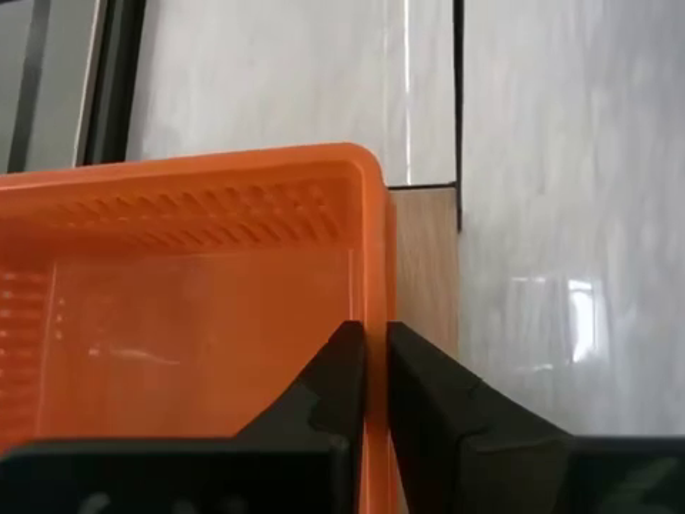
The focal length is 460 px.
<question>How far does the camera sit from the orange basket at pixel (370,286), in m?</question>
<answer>Roughly 0.101 meters from the viewpoint.</answer>
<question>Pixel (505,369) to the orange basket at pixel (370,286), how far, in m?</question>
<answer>About 0.135 meters apart.</answer>
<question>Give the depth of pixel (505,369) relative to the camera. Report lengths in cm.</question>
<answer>Estimated at 20.9 centimeters.</answer>
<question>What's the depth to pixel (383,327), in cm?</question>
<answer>Looks like 9.8 centimeters.</answer>
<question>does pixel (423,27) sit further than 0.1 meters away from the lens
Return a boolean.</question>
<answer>true</answer>
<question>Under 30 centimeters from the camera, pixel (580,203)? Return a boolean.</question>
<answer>true</answer>
